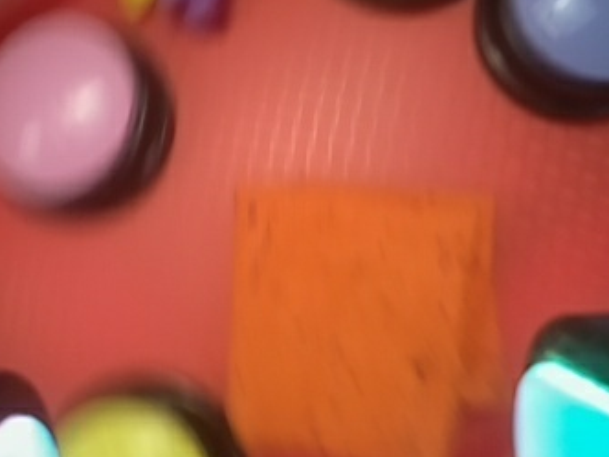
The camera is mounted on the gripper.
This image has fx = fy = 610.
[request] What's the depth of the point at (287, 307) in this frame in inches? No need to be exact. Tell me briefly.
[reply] Roughly 11 in from the viewpoint.
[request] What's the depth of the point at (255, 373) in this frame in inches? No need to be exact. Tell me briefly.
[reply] Roughly 11 in from the viewpoint.
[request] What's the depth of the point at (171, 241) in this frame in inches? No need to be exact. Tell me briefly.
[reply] Roughly 11 in from the viewpoint.
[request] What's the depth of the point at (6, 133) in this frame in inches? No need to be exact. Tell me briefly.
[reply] Roughly 10 in from the viewpoint.
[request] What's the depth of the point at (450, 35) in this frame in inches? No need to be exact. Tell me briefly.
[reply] Roughly 11 in from the viewpoint.
